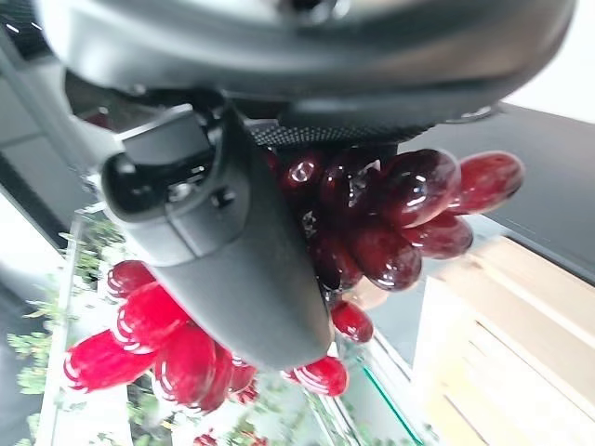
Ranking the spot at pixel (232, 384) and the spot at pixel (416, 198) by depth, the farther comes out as the spot at pixel (232, 384).
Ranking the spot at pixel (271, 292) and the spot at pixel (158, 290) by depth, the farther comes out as the spot at pixel (158, 290).
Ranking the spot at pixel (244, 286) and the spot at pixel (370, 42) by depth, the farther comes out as the spot at pixel (244, 286).
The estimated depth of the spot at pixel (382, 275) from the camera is 0.100 meters.
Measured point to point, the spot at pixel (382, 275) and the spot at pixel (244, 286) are 0.054 meters apart.
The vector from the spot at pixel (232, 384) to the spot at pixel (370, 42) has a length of 0.127 meters.
